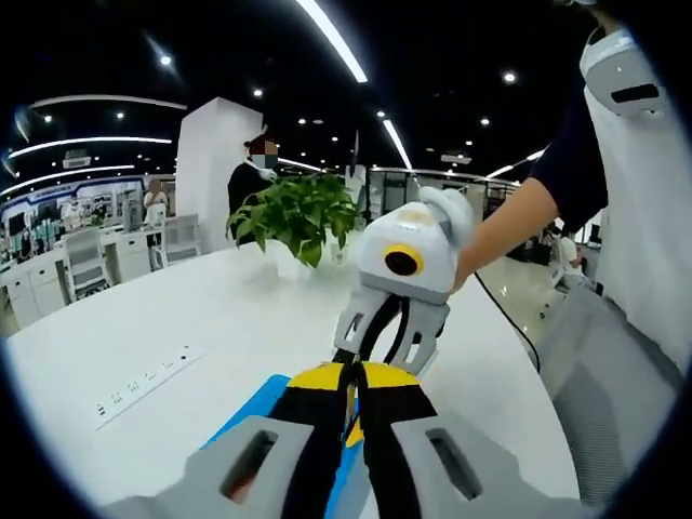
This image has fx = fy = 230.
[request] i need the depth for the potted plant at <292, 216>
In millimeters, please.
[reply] ~587 millimeters.
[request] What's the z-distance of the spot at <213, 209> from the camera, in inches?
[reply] ~100.7 inches.
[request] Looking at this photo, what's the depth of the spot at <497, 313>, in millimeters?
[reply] ~482 millimeters.
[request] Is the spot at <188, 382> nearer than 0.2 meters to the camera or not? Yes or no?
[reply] No.
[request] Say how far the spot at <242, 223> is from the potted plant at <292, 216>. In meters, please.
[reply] ~0.140 meters.
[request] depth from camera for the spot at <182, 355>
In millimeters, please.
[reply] ~291 millimeters.
